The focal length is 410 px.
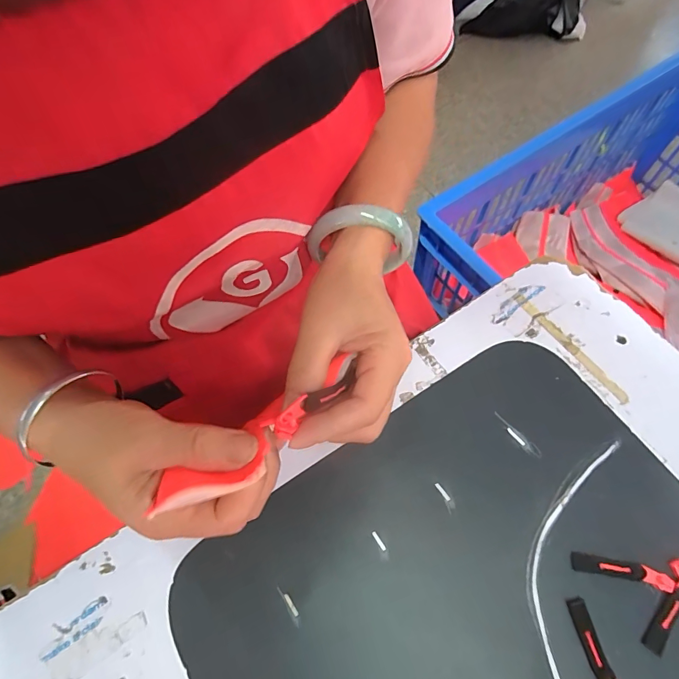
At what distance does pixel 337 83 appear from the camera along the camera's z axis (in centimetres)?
23.3

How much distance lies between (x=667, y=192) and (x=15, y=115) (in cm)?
127.0

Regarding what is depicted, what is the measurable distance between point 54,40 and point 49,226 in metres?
0.076

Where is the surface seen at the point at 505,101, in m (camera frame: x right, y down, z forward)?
(0.658, -0.933, 1.636)

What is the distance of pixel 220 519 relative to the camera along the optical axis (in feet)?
0.656

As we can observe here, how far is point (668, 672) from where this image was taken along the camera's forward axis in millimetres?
259

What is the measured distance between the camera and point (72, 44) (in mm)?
150

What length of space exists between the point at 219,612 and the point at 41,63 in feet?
1.077

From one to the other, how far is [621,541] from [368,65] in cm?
37.1

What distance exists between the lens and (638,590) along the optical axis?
11.00 inches

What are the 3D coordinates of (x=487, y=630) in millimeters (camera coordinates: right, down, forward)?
(105, 208, 276)

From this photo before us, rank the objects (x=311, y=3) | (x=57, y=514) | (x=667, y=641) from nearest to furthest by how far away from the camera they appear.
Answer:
(x=311, y=3)
(x=667, y=641)
(x=57, y=514)

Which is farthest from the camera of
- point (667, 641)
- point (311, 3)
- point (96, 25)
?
point (667, 641)

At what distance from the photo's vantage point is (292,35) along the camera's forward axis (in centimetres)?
20.2

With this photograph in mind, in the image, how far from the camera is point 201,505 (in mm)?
200

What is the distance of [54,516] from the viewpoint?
3.023 ft

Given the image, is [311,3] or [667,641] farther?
[667,641]

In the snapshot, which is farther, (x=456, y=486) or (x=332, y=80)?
(x=456, y=486)

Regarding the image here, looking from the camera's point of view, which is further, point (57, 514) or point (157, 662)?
point (57, 514)

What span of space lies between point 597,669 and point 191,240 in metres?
0.380

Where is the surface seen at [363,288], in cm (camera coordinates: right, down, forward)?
(1.4, -2.9, 23.5)

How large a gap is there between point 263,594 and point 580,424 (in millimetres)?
288

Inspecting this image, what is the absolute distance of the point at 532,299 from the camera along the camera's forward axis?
39.0 cm
